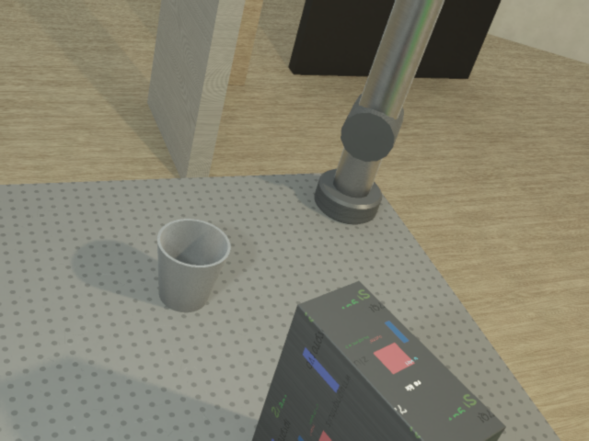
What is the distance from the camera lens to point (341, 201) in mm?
1053

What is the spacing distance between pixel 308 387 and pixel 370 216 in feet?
1.594

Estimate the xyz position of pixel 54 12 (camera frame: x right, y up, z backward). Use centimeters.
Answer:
(-96.7, 84.1, -309.9)

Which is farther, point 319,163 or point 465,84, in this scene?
point 465,84

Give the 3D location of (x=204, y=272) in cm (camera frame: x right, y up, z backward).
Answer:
(-9.6, -5.6, -82.1)

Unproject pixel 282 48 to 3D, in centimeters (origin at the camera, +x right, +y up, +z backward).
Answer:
(-5.0, 75.0, -334.2)

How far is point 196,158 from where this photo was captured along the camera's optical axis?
2333 mm

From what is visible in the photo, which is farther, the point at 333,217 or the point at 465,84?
the point at 465,84

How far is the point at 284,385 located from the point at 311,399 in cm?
3.4

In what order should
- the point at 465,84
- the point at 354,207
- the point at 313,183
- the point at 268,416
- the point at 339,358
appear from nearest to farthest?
the point at 339,358 → the point at 268,416 → the point at 354,207 → the point at 313,183 → the point at 465,84

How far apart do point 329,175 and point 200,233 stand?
0.280 m

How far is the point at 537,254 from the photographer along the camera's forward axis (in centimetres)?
256.4

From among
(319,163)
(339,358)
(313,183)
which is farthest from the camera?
(319,163)

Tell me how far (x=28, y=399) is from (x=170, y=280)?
0.188 meters

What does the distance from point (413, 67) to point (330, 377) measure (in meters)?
0.487

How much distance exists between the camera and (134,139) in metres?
2.534

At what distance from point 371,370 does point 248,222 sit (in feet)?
1.581

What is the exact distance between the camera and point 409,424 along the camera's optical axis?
537 mm

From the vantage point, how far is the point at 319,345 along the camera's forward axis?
596 millimetres

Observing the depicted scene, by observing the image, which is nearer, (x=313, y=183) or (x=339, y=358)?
(x=339, y=358)

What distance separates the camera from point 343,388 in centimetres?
58.5

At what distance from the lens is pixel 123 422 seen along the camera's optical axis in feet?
2.419

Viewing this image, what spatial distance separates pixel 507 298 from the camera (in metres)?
2.343
